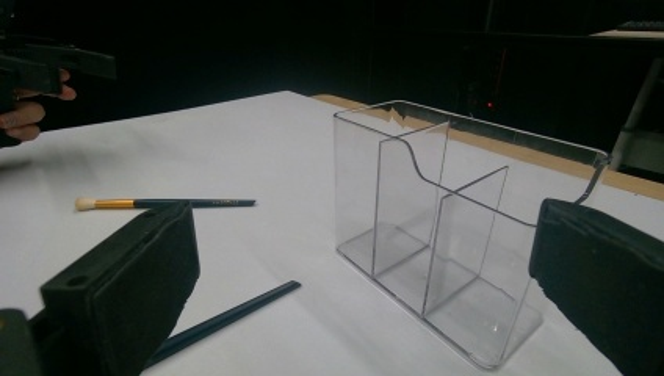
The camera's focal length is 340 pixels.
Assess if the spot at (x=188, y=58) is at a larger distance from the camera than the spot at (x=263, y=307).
yes
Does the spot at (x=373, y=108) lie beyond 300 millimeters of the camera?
no
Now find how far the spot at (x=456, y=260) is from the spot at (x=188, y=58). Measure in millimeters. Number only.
1204
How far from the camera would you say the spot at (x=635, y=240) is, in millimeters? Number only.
65
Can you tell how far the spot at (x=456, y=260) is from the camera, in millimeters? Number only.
158
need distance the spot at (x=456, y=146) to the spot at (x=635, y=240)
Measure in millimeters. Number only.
149
